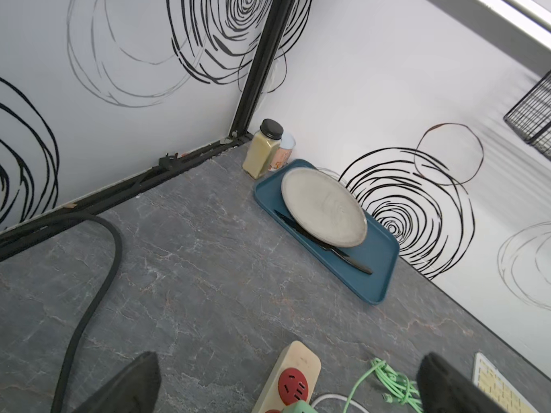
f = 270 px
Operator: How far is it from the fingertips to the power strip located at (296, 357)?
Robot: Approx. 0.256 m.
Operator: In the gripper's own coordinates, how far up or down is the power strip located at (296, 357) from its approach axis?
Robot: Down by 0.207 m.
